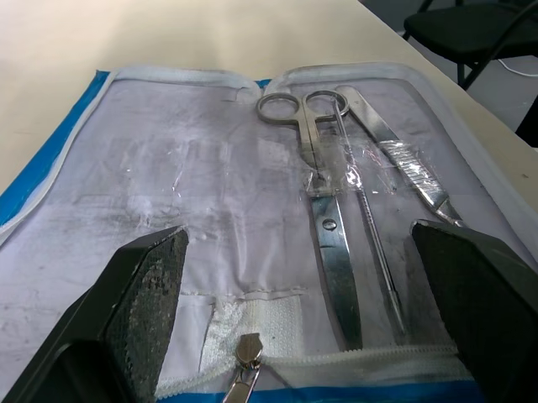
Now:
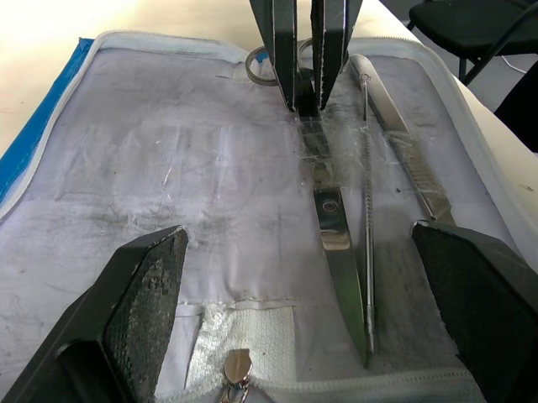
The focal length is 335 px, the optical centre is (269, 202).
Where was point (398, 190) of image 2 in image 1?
[394, 188]
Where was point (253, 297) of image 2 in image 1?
[261, 289]
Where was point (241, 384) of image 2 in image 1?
[253, 365]
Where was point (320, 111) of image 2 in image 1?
moved
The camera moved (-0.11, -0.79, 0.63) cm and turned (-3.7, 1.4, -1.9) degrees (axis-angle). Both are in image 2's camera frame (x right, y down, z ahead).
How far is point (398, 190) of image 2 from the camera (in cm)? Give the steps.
Match in image 1: (394, 188)
Lens distortion: small
Without the rotation = (394, 188) rotated by (3.7, -1.4, 1.9) degrees = (386, 170)
Shift in y = 170 - 190 = -20 px
Pixels from centre = 170 - 202 = -32 px
Depth = (focal length × move down - pixels from centre × move ahead) / shift = (335 × (-0.79) - (-32) × 0.63) / (-20) = (-264.65 - (-20.16)) / (-20) = -244.49 / (-20) = 12.2 cm
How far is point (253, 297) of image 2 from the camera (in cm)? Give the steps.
Match in image 1: (261, 289)
Lens distortion: small
Without the rotation = (261, 289) rotated by (3.7, -1.4, 1.9) degrees = (250, 266)
Shift in y = 266 - 297 = -31 px
Pixels from centre = 266 - 202 = 64 px
Depth = (focal length × move down - pixels from centre × move ahead) / shift = (335 × (-0.79) - 64 × 0.63) / (-31) = (-264.65 - 40.32) / (-31) = -304.97 / (-31) = 9.8 cm
